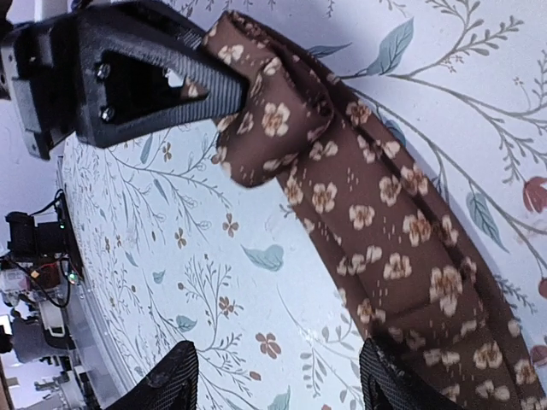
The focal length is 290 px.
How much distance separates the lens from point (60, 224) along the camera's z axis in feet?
1.48

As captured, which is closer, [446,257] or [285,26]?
[446,257]

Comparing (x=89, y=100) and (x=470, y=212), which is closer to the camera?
(x=470, y=212)

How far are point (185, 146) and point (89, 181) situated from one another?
0.869 feet

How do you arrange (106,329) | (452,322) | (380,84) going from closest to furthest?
1. (452,322)
2. (380,84)
3. (106,329)

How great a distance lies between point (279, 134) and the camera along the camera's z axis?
93 mm

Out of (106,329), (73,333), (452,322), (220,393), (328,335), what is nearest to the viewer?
(452,322)

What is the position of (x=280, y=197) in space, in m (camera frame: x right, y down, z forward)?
(0.003, -0.002, 0.134)

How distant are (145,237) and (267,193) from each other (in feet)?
0.47

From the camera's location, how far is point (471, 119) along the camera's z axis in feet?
0.26

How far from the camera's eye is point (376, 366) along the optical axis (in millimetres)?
77

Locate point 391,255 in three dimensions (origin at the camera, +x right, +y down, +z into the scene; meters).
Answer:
(0.039, 0.018, 0.092)

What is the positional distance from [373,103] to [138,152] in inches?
7.99

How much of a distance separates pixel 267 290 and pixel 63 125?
0.428 ft

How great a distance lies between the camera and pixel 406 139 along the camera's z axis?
95 mm

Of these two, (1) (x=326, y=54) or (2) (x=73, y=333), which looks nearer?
(1) (x=326, y=54)

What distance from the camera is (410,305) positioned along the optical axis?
0.09m

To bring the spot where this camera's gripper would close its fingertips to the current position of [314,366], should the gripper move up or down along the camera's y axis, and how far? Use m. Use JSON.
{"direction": "down", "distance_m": 0.027}

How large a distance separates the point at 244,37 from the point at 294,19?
0.05 metres

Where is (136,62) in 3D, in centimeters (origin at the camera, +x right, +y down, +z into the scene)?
(-6.5, -6.6, 11.6)

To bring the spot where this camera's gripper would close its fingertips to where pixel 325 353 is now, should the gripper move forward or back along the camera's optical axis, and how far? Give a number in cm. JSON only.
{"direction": "forward", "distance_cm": 2.8}

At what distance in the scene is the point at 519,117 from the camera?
2.68 inches

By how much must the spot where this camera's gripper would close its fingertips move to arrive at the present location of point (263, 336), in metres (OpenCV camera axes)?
(-0.007, 0.020, 0.053)

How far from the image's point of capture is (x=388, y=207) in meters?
0.09

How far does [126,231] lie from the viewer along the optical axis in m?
0.26

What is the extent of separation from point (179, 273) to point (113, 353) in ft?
0.97

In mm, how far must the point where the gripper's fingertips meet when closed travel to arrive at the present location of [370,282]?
41
